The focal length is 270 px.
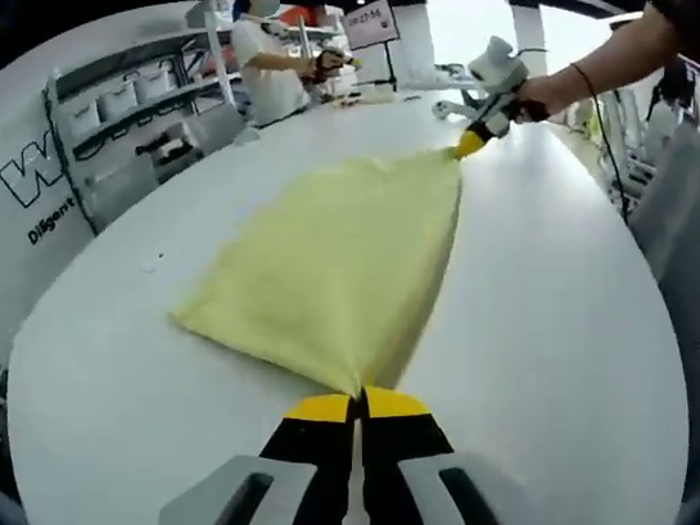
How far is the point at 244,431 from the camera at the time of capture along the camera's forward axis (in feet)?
0.42

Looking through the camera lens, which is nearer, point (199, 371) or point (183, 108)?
point (199, 371)

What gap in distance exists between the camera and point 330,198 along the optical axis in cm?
32.5

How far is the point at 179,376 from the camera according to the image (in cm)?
16.6

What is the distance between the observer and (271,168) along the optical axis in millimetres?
519

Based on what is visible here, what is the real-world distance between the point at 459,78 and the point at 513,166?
3.52 metres

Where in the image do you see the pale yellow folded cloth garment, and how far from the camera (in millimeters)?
(335,262), 224 millimeters

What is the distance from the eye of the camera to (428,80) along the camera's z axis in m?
2.92

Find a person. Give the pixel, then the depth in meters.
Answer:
[267,64], 1.065 meters

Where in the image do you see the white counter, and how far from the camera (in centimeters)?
(547, 321), 14.4 centimeters

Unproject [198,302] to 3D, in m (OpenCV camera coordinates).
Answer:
(-0.140, 0.036, 0.223)

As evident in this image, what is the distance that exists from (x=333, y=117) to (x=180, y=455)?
1.07 metres

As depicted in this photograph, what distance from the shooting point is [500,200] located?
0.27 meters

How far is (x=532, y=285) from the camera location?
0.17m

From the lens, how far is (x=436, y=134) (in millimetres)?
525

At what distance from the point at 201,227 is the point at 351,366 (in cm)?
33.3

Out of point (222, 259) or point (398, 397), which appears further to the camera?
point (222, 259)

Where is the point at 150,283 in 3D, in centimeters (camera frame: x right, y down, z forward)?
(-25.3, 2.4, 27.9)

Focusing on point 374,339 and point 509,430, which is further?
point 374,339

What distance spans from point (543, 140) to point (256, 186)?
1.986 ft
